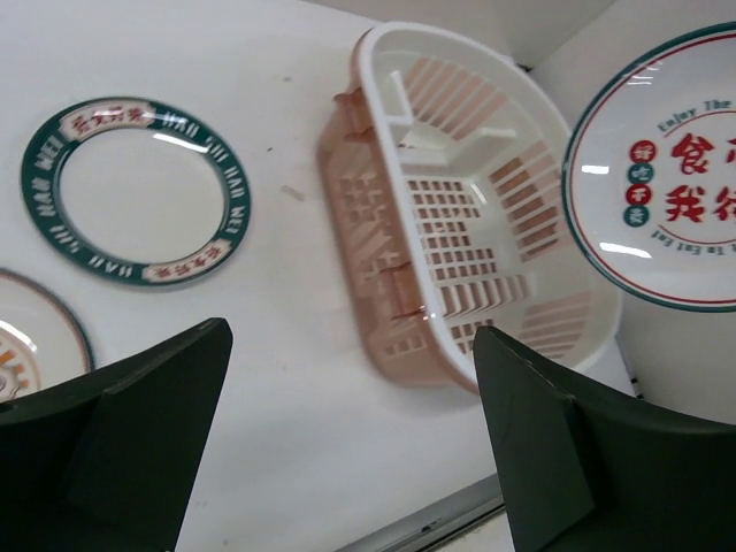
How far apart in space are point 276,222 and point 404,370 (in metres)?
0.22

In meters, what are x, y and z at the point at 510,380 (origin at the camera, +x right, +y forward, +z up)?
(0.035, 0.112, -0.025)

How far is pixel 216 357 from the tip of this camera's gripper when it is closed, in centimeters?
4.2

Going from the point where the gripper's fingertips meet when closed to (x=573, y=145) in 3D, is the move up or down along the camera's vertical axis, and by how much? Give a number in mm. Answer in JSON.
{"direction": "up", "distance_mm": 125}

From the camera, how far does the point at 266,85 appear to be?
0.56 metres

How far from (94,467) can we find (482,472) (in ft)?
1.81

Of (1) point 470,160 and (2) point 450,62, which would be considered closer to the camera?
(2) point 450,62

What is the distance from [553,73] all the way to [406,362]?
769mm

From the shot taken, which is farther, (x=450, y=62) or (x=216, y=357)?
(x=450, y=62)

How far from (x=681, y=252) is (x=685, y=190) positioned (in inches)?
1.85

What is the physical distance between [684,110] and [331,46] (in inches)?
18.68

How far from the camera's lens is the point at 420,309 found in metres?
0.38

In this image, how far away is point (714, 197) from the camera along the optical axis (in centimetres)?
32.9

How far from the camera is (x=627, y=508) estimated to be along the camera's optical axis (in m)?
0.06

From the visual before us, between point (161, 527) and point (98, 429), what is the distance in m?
0.04

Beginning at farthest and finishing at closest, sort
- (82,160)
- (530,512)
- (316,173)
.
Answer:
(316,173), (82,160), (530,512)

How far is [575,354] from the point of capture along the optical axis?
484 millimetres

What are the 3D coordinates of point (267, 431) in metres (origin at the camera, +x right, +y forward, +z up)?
(-0.098, 0.438, -0.148)

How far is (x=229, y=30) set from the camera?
1.833ft

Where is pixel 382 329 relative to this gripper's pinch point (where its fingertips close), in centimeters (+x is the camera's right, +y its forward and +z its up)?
(2.1, 32.3, -3.5)

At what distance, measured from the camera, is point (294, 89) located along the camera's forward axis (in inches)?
23.03

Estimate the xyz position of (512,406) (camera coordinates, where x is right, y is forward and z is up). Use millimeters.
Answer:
(35, 110, -31)

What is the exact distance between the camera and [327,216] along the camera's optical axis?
552 mm

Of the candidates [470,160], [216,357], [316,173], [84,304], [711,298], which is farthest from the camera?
[470,160]

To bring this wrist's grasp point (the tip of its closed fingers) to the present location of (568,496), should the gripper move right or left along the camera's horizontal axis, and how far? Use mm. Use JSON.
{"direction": "right", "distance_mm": 42}

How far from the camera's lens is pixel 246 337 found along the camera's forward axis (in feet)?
1.50

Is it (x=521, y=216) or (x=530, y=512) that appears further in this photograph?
(x=521, y=216)
